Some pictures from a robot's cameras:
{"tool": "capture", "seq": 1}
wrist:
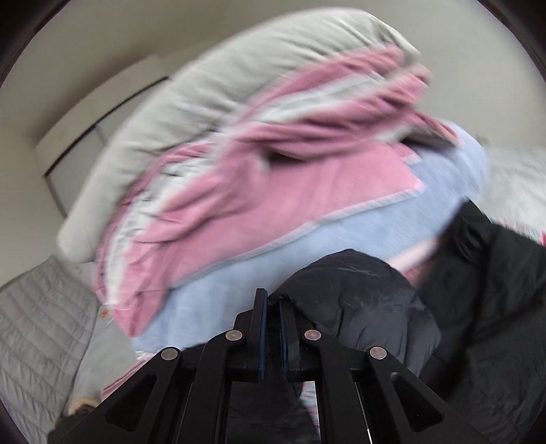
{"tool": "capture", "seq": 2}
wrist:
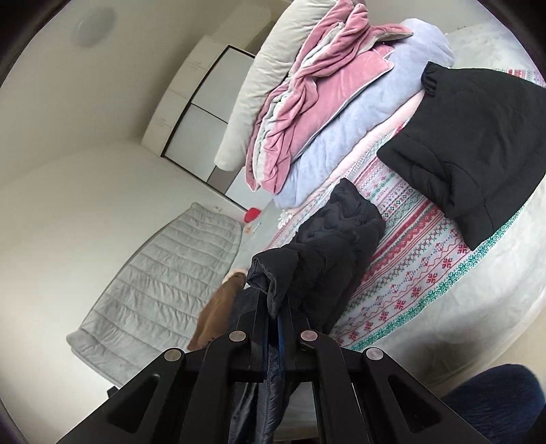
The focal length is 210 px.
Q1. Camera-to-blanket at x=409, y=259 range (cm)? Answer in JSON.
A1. {"result_cm": 26.8}

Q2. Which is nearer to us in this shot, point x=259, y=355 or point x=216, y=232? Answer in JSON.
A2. {"result": "point x=259, y=355"}

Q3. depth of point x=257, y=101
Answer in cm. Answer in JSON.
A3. {"result_cm": 62.2}

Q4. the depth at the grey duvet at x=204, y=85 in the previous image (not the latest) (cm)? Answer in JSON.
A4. {"result_cm": 22.6}

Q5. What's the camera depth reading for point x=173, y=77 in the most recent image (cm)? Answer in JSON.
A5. {"result_cm": 211.1}

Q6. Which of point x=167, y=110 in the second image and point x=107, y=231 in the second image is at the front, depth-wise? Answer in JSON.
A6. {"result": "point x=107, y=231 in the second image"}

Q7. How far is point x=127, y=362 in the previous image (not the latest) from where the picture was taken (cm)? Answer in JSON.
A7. {"result_cm": 51.7}

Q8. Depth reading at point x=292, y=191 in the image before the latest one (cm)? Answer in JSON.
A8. {"result_cm": 29.9}

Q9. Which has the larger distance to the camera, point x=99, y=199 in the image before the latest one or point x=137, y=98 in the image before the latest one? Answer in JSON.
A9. {"result": "point x=137, y=98 in the image before the latest one"}

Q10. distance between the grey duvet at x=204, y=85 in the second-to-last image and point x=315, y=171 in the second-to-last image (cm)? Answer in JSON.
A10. {"result_cm": 20.2}

